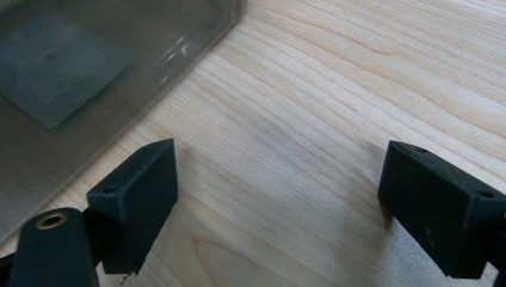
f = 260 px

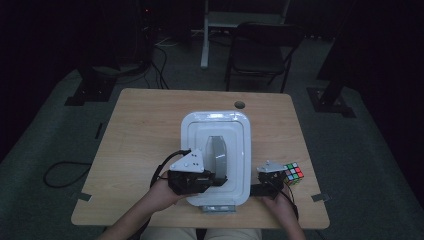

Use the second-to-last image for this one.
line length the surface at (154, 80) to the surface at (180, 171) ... 5.1 cm
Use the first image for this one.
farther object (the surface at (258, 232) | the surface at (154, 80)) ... the surface at (154, 80)
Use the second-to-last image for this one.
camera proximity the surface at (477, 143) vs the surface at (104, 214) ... the surface at (104, 214)
